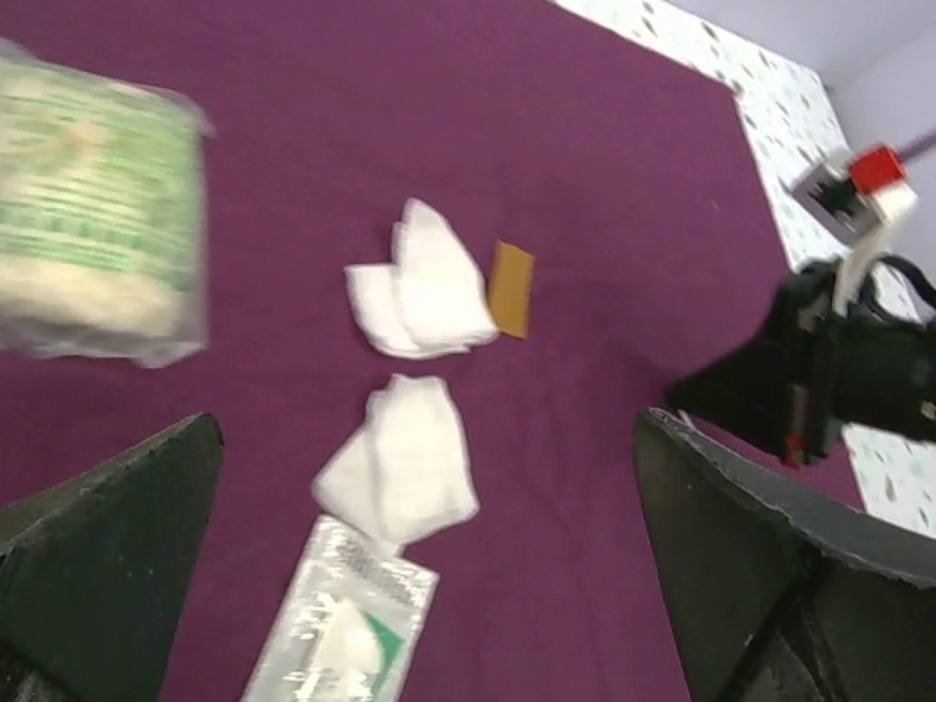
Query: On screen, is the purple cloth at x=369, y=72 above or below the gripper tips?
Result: above
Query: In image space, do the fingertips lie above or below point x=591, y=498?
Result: above
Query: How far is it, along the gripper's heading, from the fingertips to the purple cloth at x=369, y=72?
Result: 285 millimeters
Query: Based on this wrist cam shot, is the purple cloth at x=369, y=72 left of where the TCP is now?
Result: yes
